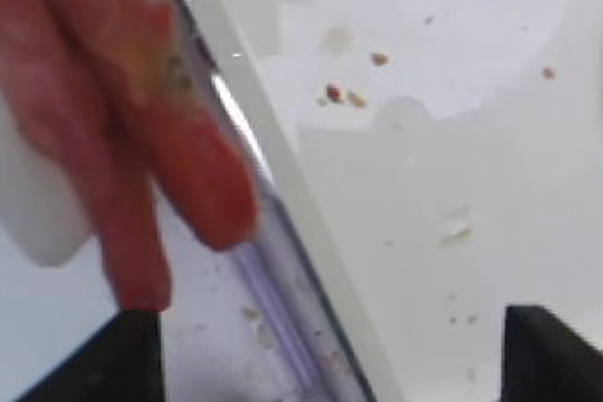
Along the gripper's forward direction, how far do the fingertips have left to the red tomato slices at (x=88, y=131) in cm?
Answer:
5.3
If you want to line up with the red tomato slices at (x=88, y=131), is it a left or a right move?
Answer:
left
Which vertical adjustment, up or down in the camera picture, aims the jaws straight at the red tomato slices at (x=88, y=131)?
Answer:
up
